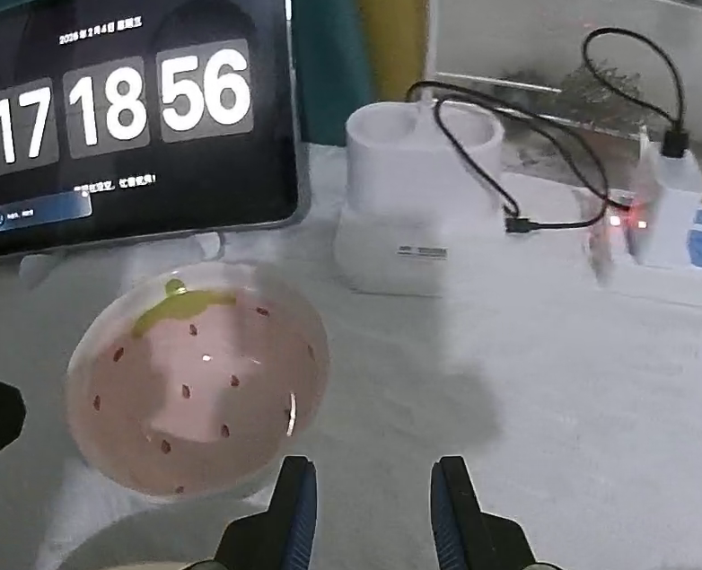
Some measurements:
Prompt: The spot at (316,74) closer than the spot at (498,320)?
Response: Nope

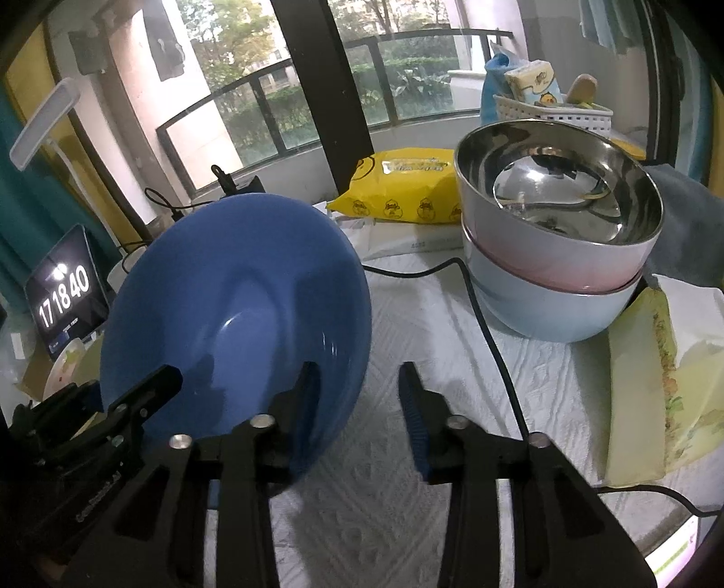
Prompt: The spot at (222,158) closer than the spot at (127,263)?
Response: Nope

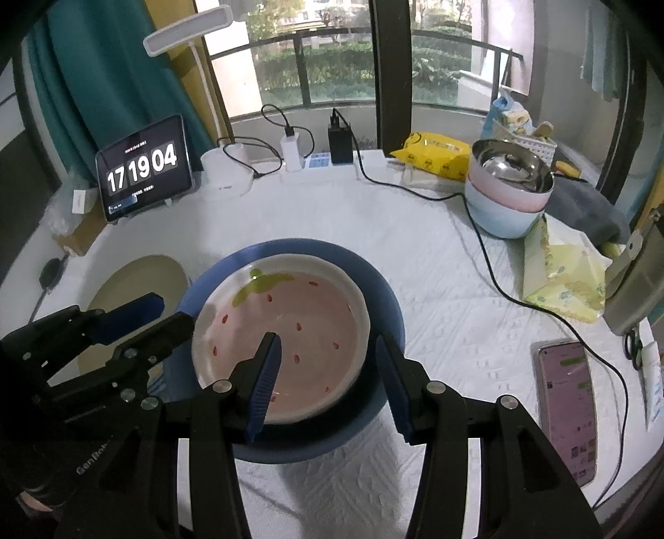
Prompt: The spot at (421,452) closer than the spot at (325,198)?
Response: Yep

